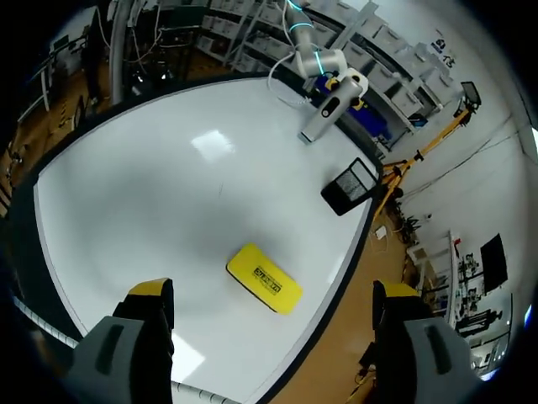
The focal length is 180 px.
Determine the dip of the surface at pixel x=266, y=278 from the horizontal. ~1 deg
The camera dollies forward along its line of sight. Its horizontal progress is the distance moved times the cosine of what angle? ~53 deg
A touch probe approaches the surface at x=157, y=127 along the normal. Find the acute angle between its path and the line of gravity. ~0 deg
